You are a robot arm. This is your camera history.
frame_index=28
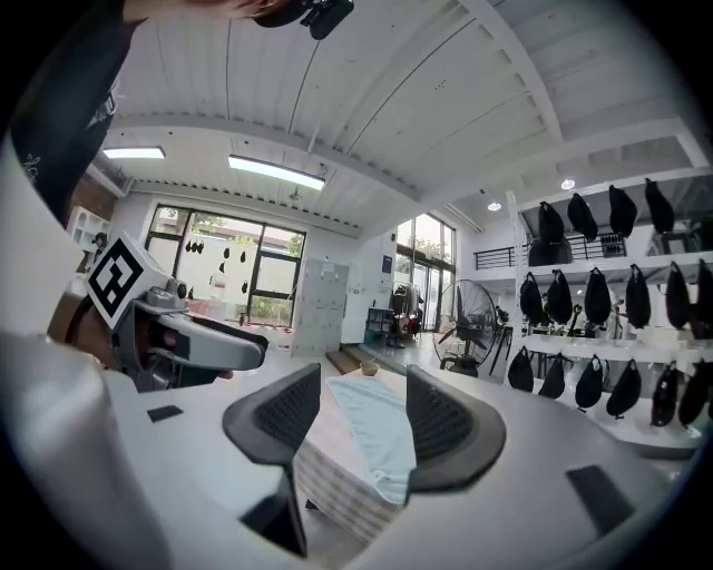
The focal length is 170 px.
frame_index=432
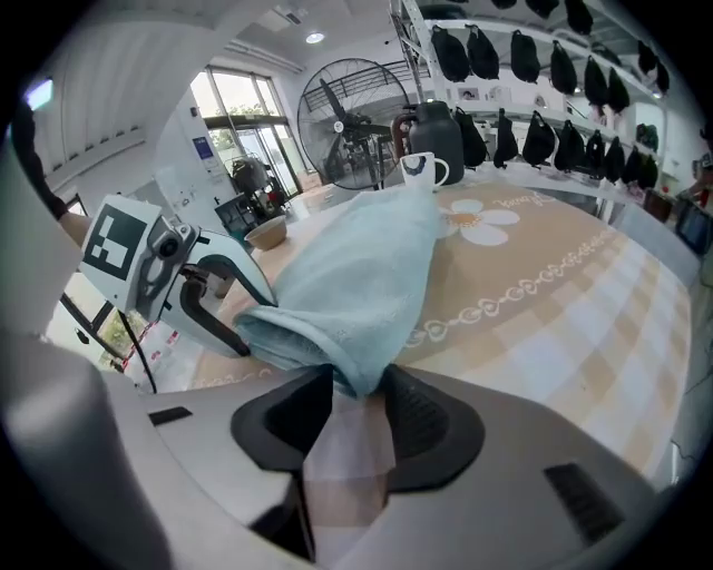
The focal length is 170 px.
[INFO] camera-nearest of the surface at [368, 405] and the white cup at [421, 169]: The surface at [368, 405].
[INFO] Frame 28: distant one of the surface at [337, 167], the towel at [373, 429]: The surface at [337, 167].
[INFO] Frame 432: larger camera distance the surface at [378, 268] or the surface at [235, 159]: The surface at [235, 159].
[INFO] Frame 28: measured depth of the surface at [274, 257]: 337 cm.
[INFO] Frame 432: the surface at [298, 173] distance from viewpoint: 439 cm.
